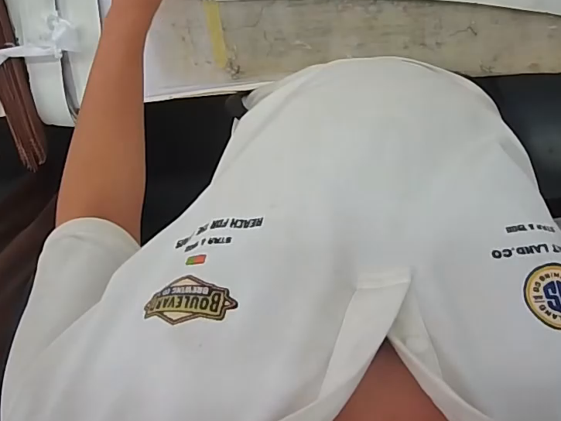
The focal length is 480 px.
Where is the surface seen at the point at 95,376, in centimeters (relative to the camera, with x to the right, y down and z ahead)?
(-9.2, 8.8, 22.0)

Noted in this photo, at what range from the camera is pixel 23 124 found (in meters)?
0.596

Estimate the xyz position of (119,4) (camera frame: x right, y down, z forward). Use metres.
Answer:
(-0.159, -0.195, 0.414)

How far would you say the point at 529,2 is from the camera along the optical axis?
0.478 m

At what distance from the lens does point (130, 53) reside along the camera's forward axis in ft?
1.393

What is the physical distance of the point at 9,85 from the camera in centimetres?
56.1

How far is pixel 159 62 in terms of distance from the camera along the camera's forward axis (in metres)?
0.577

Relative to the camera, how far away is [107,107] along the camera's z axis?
1.380 ft

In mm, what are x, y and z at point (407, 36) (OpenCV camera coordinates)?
(155, -205, 531)

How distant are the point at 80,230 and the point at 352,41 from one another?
0.382 metres

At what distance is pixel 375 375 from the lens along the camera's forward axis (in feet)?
0.684

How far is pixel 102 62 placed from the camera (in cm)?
42.3

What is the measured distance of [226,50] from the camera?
22.13 inches
